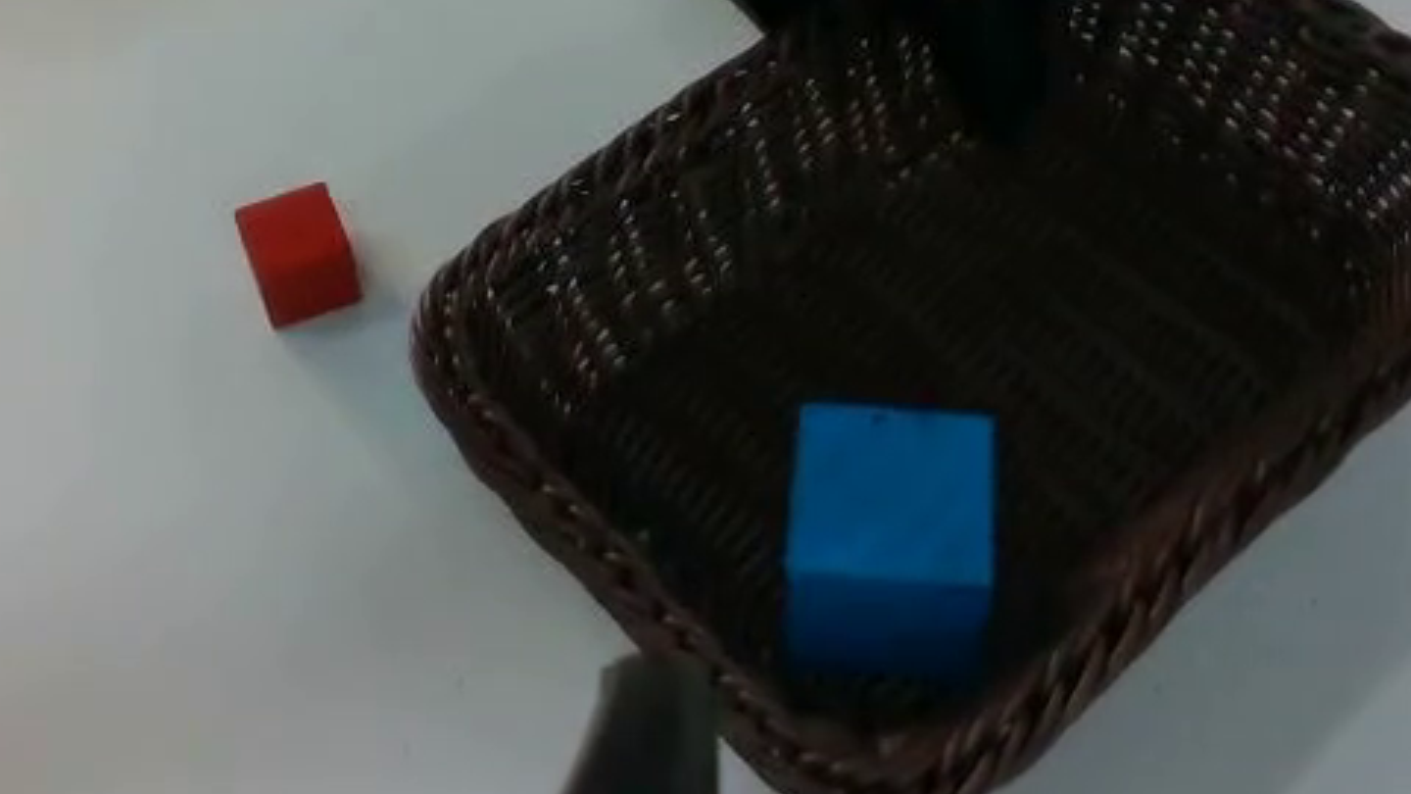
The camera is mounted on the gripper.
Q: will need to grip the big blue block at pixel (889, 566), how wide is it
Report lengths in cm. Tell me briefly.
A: About 5.0 centimetres across.
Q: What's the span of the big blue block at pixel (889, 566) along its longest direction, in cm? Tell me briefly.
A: close to 7.0 centimetres
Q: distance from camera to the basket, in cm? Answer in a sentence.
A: Its depth is about 57.1 centimetres.
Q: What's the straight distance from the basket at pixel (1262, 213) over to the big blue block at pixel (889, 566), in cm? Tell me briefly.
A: Close to 21.3 centimetres.
